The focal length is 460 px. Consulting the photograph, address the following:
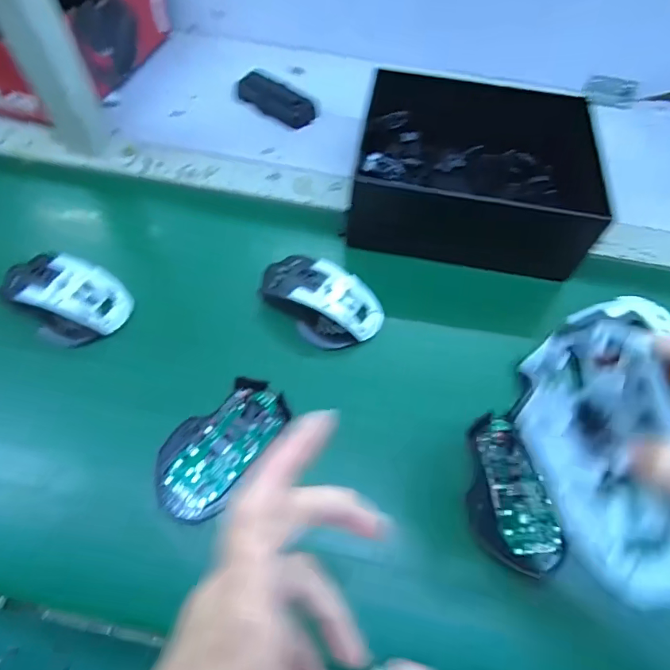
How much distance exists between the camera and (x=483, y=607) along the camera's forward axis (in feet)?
1.42

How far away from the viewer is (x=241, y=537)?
0.16 m

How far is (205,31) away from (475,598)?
2.564 ft

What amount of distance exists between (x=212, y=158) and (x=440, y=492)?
45.1cm

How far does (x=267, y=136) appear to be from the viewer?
55.3 cm

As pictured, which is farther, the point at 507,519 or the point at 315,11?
the point at 315,11

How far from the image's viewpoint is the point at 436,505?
0.48 metres

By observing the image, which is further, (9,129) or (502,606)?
(9,129)

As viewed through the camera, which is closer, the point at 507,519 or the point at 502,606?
the point at 507,519

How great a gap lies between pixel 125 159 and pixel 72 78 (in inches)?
3.38

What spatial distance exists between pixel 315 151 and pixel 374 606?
0.50 metres

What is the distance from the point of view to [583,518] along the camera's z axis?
0.680ft

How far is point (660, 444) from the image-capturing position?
0.639ft

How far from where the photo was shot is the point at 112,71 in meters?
0.55

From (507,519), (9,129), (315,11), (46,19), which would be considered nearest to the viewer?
(507,519)

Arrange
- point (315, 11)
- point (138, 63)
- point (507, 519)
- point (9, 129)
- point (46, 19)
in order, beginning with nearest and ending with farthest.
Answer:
point (507, 519) → point (46, 19) → point (9, 129) → point (138, 63) → point (315, 11)

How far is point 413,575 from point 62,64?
0.60 metres

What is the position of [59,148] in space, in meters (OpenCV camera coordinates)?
(-0.304, -0.207, 0.506)

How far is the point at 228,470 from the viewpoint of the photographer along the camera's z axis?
350 millimetres

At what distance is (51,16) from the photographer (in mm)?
406

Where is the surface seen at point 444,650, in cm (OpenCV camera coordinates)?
(10.2, 29.6, 42.9)

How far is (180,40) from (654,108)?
65.7 centimetres

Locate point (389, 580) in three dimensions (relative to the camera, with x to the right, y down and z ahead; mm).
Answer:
(55, 248, 462)
